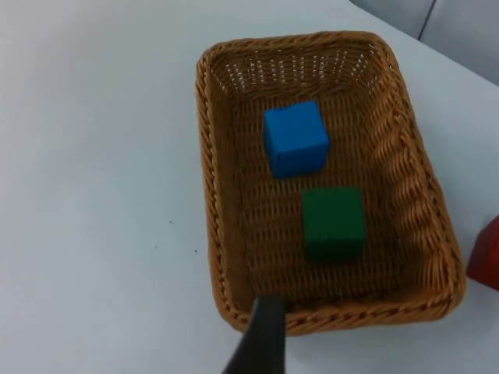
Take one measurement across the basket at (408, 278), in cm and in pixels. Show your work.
True size ≈ 19.4 cm
Edge pixels: (205, 194), (431, 169)
Size in pixels = √((431 - 205)² + (194 - 169)²) = 227 px
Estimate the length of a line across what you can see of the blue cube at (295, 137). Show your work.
True size ≈ 6.6 cm
Edge pixels: (288, 106), (303, 173)
Size in pixels = √((303 - 288)² + (173 - 106)²) = 69 px
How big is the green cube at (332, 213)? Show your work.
True size ≈ 6.4 cm
Edge pixels: (331, 188), (336, 259)
Size in pixels = √((336 - 331)² + (259 - 188)²) = 71 px
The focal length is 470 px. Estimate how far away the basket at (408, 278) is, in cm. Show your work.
Distance = focal length × true size / size in pixels = 470 × 19.4 / 227 = 40.2 cm
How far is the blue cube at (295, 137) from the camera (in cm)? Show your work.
Distance = focal length × true size / size in pixels = 470 × 6.6 / 69 = 45.0 cm
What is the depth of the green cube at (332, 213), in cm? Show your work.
Distance = focal length × true size / size in pixels = 470 × 6.4 / 71 = 42.4 cm
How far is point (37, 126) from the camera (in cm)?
51.1
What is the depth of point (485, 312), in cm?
42.0
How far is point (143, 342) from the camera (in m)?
0.411
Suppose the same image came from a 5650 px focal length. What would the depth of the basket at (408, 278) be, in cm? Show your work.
Distance = focal length × true size / size in pixels = 5650 × 19.4 / 227 = 482.9 cm
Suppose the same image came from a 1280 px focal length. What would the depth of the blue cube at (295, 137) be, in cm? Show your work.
Distance = focal length × true size / size in pixels = 1280 × 6.6 / 69 = 122.4 cm
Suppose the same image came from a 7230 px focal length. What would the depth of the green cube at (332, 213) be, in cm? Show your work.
Distance = focal length × true size / size in pixels = 7230 × 6.4 / 71 = 651.7 cm
